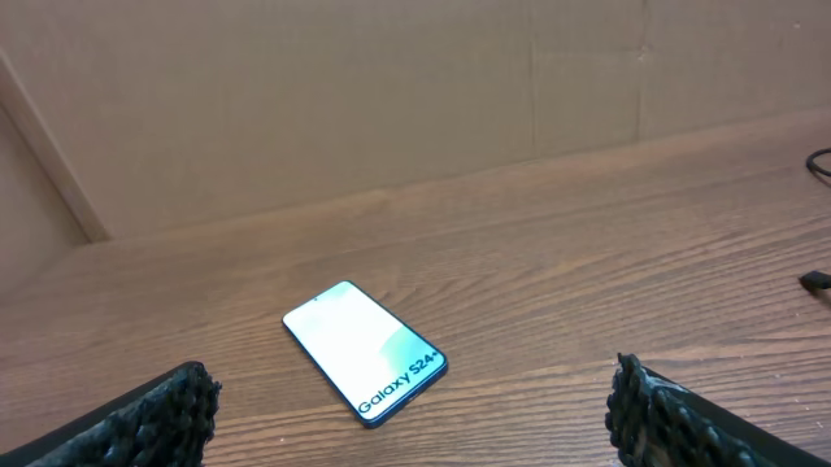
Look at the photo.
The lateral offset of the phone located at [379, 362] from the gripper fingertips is 2.7 centimeters left.
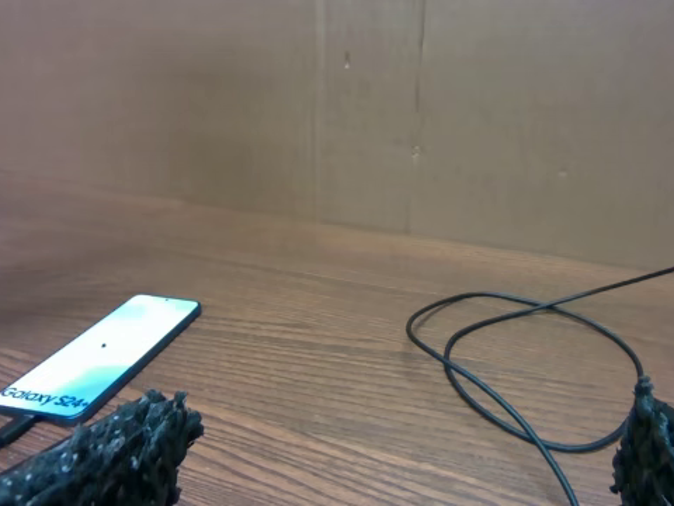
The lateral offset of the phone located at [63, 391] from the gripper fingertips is 25.8 centimeters left.
